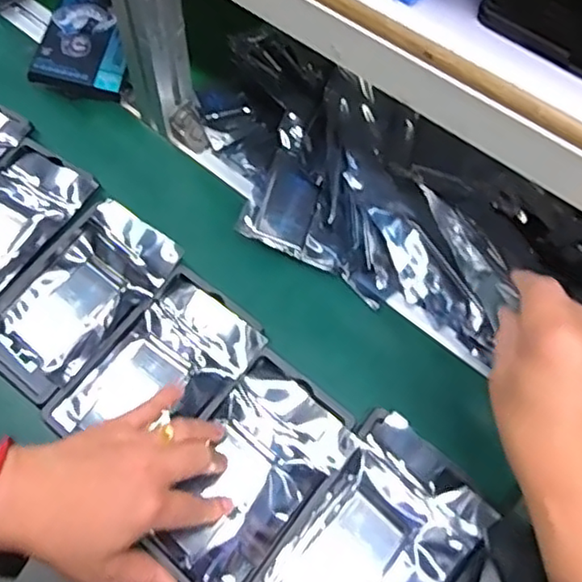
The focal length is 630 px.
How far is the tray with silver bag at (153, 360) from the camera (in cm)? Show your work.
Edges: (201, 286), (61, 435)
Actual size: about 15.7 cm
Size in the image = sqrt((201 - 61)^2 + (435 - 286)^2) = 204 px
Distance from the camera = focal length * actual size / size in the image = 630 * 15.7 / 204 = 48.5 cm
